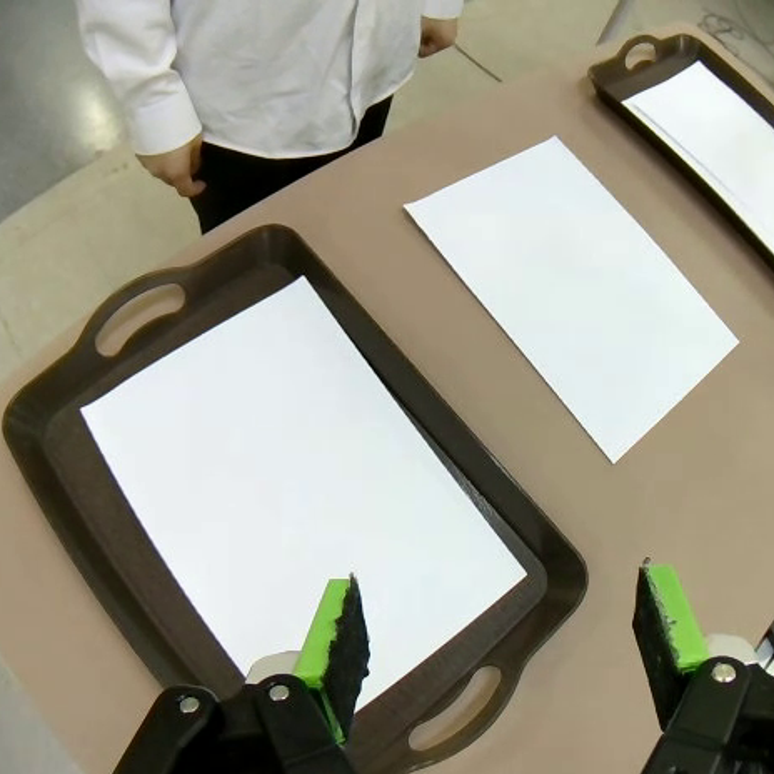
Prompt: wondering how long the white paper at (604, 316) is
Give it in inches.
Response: 11.5 inches

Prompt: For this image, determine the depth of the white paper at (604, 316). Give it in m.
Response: 0.545 metres

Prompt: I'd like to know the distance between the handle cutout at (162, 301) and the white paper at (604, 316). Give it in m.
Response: 0.387 metres

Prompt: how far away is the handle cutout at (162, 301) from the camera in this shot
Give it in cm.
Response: 43.9 centimetres

